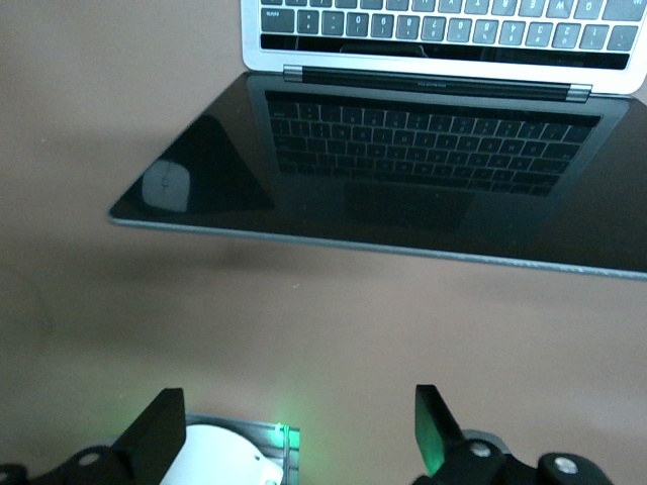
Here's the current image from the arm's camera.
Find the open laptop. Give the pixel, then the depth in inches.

404,153, 8.6 inches

